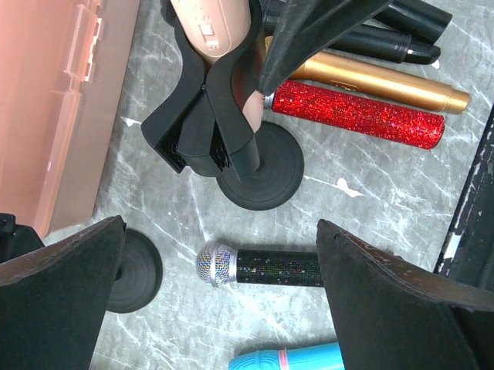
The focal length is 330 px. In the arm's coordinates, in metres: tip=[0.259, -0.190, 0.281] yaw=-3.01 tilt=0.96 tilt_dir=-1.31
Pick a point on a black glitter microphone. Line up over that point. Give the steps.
Black glitter microphone: pixel (225, 265)
Going straight down, the gripper lands at: (268, 215)
Gap right in the picture ≈ -0.045 m
Gap up in the picture ≈ -0.056 m
Picture right, in the arm's axes = (cos(yaw), sin(yaw)) = (cos(-3.01), sin(-3.01)) = (-0.991, -0.131)
Picture up, in the arm's axes = (-sin(yaw), cos(yaw)) = (0.131, -0.991)
Move = gap right × picture right + gap up × picture up = -0.045 × (-0.991, -0.131) + (-0.056) × (0.131, -0.991) = (0.037, 0.061) m
Target = tip + move = (0.259, -0.190) + (0.037, 0.061) = (0.296, -0.129) m
Distance to move = √(0.037² + 0.061²) = 0.071 m
Lined up before the move (within 0.02 m)? 0.071 ≥ 0.02, so no
